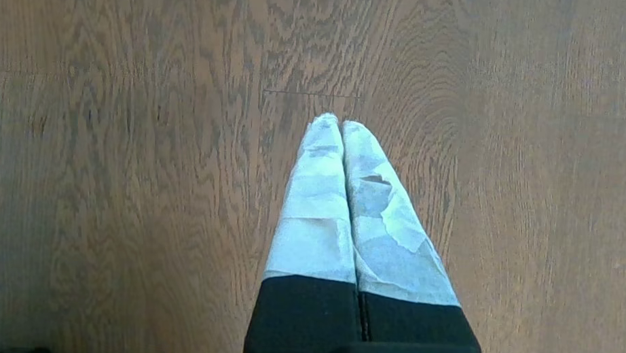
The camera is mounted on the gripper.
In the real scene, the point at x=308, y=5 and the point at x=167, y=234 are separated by 35.1 centimetres, point to point.
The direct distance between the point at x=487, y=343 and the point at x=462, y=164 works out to 24.6 centimetres.
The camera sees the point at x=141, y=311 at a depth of 58.5 centimetres.
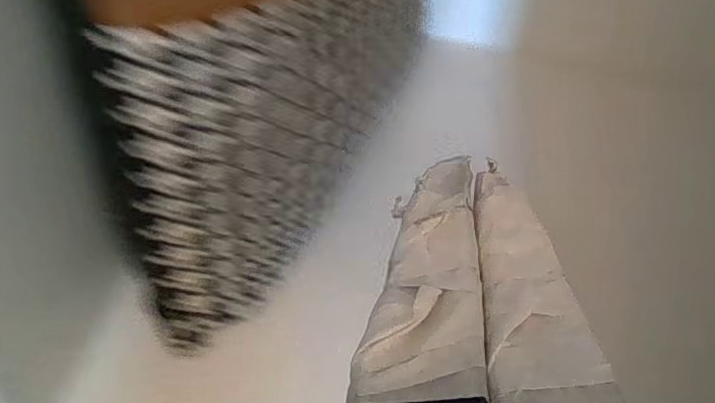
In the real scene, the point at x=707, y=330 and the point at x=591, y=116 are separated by 25.8 centimetres, point to point.
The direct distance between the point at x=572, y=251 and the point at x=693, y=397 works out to 13.9 centimetres.
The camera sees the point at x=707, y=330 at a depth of 45.9 centimetres.
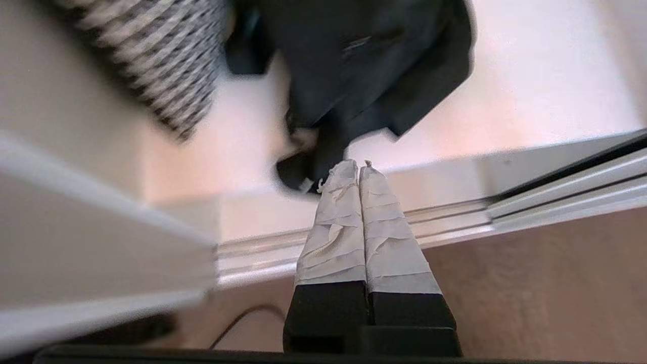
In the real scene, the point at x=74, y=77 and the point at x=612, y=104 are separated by 71.2 centimetres, point to point.
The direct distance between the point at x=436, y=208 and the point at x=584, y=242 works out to 51.9 centimetres.
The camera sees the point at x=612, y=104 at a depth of 51.1 centimetres.
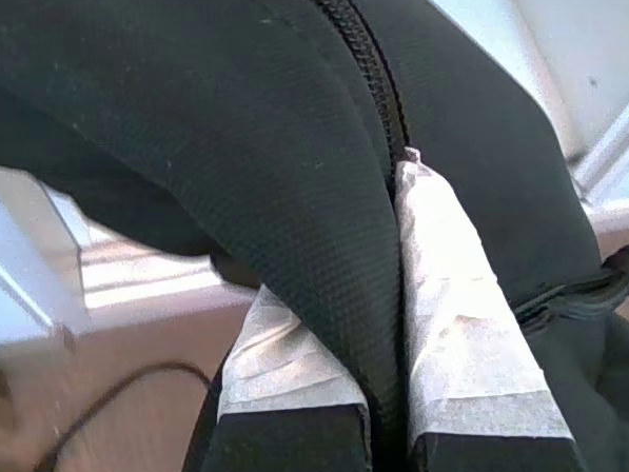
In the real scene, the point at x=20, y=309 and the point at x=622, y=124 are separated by 81.1 centimetres, point to point.
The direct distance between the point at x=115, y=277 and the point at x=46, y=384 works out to 17.6 centimetres.
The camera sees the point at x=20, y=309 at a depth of 82.6 centimetres.
